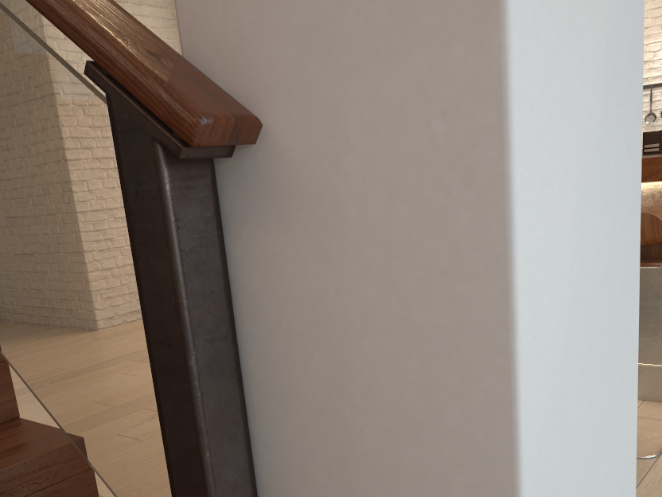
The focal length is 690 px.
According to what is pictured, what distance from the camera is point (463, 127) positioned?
0.72 m

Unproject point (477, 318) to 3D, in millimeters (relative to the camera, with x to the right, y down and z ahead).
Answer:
(154, 74, 733)

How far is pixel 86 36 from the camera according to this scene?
89 centimetres

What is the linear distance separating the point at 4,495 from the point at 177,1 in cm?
83

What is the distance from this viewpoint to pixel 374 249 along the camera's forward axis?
801mm

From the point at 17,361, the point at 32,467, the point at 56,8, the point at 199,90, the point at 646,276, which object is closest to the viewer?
the point at 199,90

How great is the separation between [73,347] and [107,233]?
0.77 feet

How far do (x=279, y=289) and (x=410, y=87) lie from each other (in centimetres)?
30

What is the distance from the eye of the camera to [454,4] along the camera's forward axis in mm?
709

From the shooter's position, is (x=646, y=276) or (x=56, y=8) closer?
(x=56, y=8)

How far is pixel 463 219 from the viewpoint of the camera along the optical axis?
730 millimetres

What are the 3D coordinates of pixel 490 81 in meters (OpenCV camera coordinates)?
(0.15, -0.15, 0.70)

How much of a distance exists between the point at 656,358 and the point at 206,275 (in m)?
2.25

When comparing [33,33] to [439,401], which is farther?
[33,33]

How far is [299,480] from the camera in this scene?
928 millimetres

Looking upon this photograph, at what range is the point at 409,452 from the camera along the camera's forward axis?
81 cm

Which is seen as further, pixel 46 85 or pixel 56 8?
pixel 46 85

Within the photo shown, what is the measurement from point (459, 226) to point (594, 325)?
290 millimetres

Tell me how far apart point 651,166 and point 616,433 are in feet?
4.69

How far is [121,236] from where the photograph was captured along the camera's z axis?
3.26 ft

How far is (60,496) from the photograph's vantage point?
1201mm

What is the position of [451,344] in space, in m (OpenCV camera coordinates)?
(0.13, 0.10, 0.76)

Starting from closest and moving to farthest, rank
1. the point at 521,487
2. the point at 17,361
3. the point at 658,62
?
the point at 521,487, the point at 17,361, the point at 658,62
